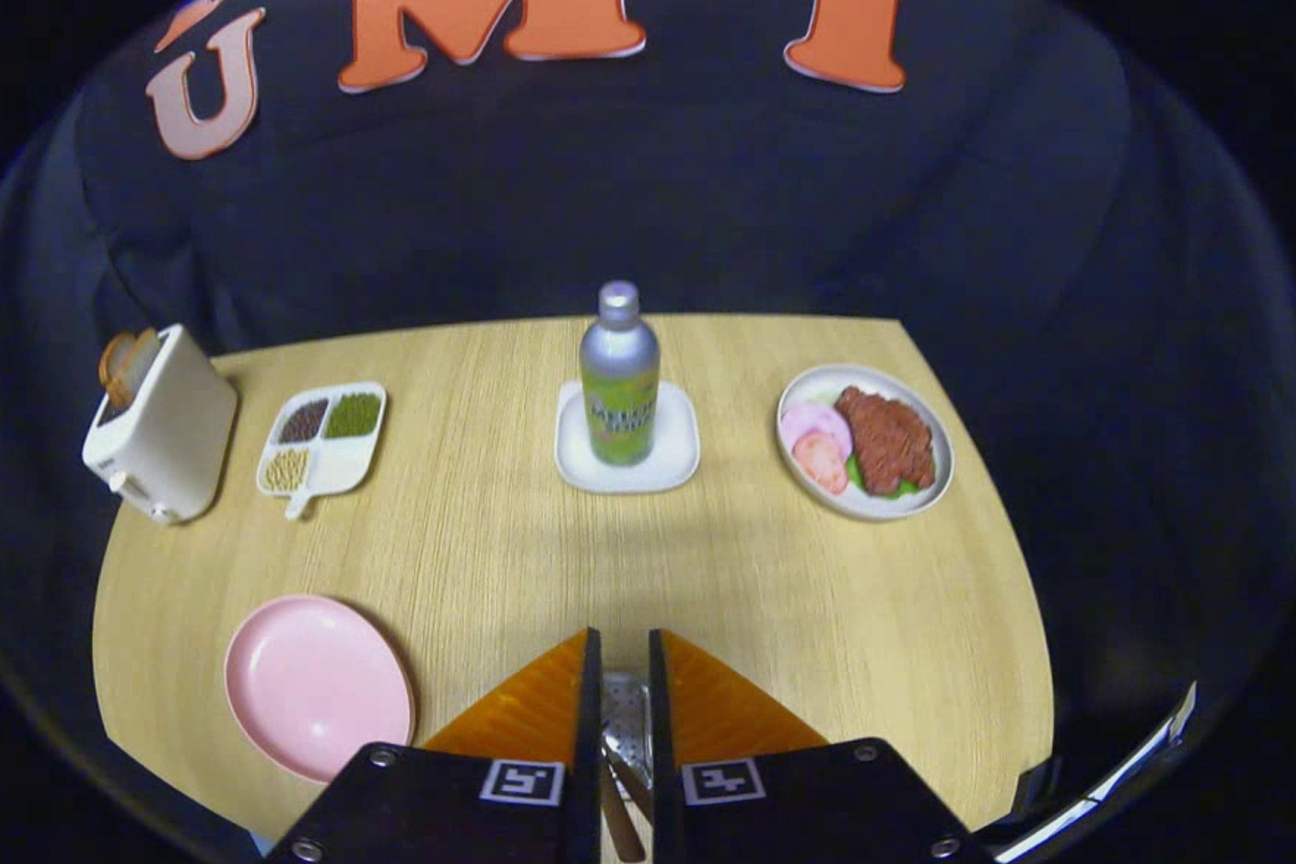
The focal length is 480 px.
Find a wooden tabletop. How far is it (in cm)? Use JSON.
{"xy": [498, 543], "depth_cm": 40.0}
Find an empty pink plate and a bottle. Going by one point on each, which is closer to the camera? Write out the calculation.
Empty pink plate: at (319, 684), depth ~ 30.2 cm
Bottle: at (620, 374), depth ~ 33.5 cm
Compare the depths: 30.2 < 33.5
Closer: empty pink plate
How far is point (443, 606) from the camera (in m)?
0.36
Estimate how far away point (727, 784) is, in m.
0.06
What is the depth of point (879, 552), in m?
0.38
